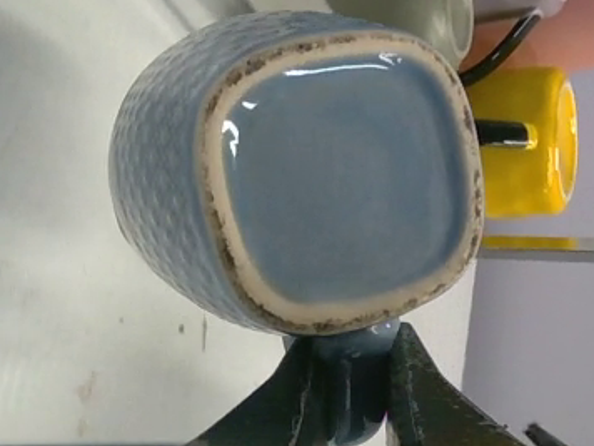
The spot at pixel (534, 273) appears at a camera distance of 0.737m.
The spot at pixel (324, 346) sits 0.122m from the camera.
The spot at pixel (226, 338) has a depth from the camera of 0.305m.
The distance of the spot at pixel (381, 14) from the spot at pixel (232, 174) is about 0.187m.
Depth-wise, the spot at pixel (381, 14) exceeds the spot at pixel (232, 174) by 0.165m.
